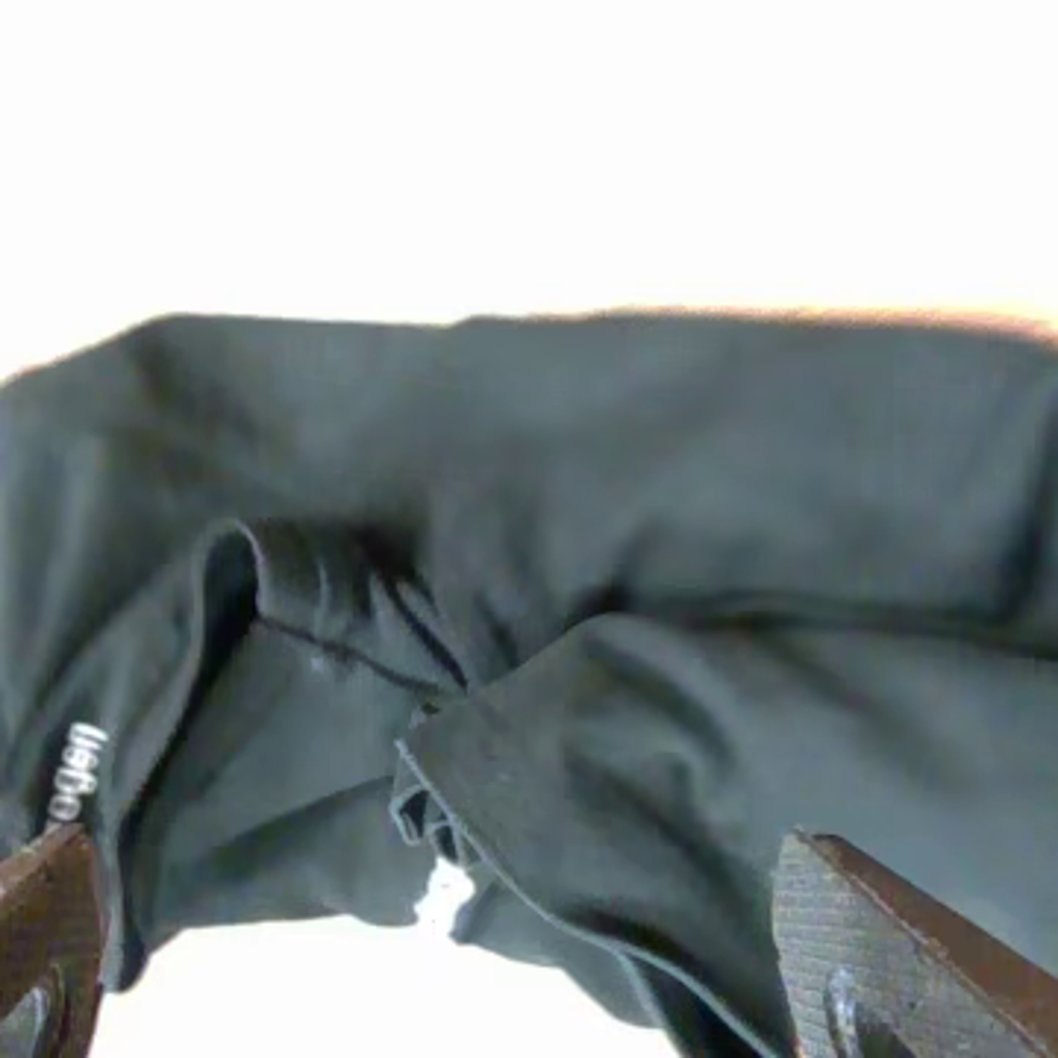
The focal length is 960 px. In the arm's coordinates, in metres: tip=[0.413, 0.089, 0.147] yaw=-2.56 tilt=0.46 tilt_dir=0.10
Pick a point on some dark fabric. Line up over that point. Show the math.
Dark fabric: at (624, 589)
Where the gripper would land: (724, 539)
Gap right in the image ≈ -0.025 m
Gap up in the image ≈ -0.016 m
Image right, in the arm's axes = (cos(yaw), sin(yaw)) = (cos(-2.56), sin(-2.56)) = (-0.836, -0.549)
Image up, in the arm's axes = (-sin(yaw), cos(yaw)) = (0.549, -0.836)
Move = gap right × image right + gap up × image up = -0.025 × (-0.836, -0.549) + (-0.016) × (0.549, -0.836) = (0.012, 0.027) m
Target = tip + move = (0.413, 0.089) + (0.012, 0.027) = (0.425, 0.116) m
Distance to move = √(0.012² + 0.027²) = 0.030 m
Already lined up (within 0.02 m)? 0.030 ≥ 0.02, so no
